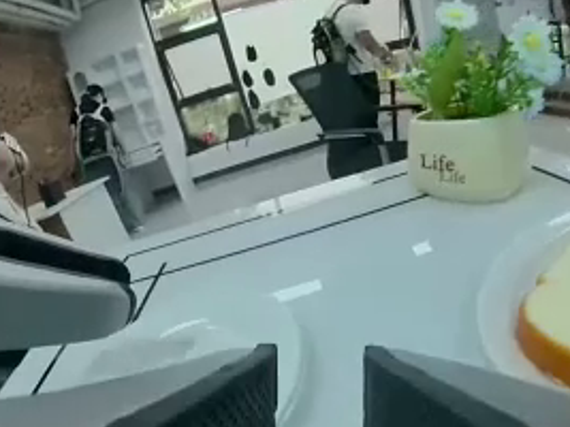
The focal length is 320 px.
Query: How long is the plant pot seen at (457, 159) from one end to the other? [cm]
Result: 11.6
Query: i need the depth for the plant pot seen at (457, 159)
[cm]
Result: 27.7
